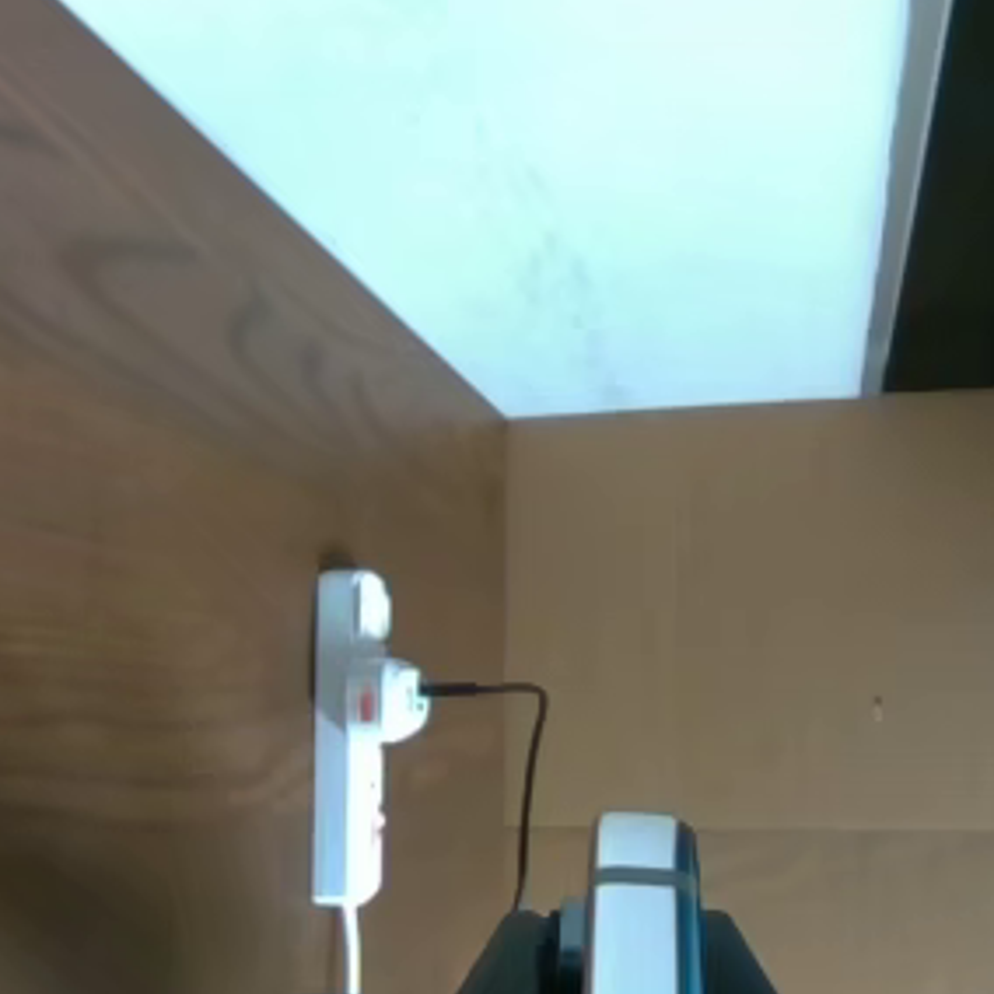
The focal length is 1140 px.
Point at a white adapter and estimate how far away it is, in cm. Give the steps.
Position in the image: (372, 705)
Endpoints: (367, 898), (372, 576)
Span in pixels = √((372 − 367)² + (898 − 576)²) = 322 px
Physical span ≈ 20.4 cm
Distance from the camera = focal length × physical span / span in pixels = 1140 × 20.4 / 322 = 72.2 cm
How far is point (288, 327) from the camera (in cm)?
69.1
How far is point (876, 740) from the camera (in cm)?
104.2
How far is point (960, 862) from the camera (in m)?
1.011
